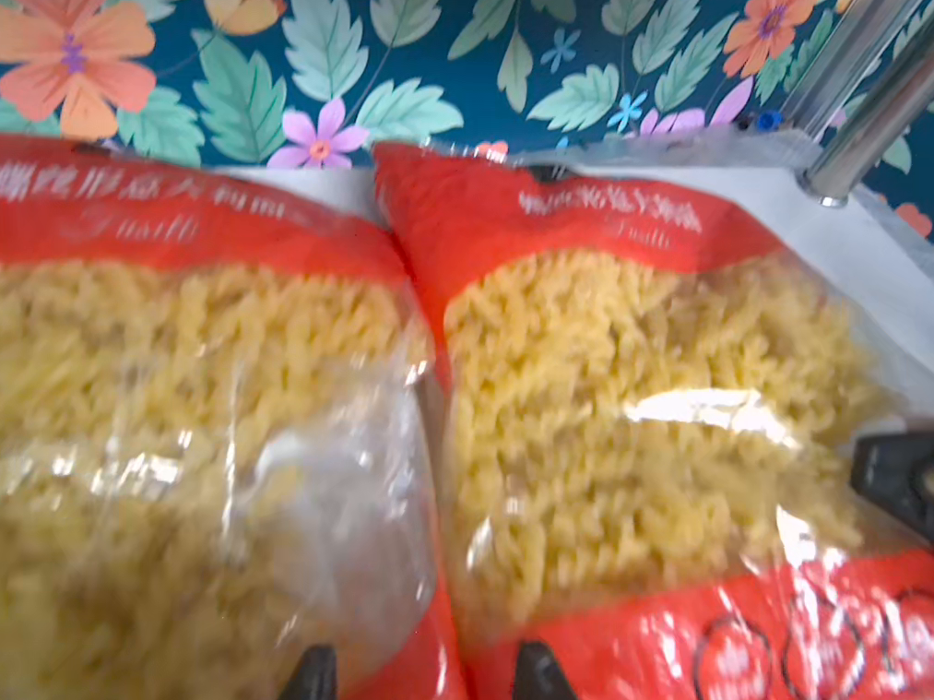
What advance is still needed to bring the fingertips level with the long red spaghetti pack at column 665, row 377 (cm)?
9.5
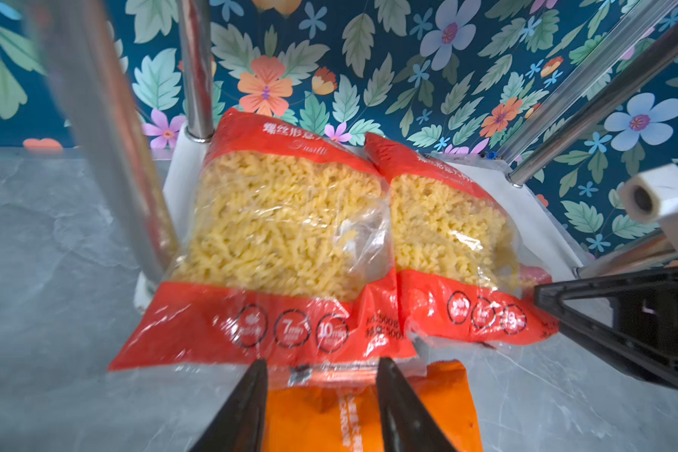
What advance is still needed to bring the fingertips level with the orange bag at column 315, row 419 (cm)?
4.0
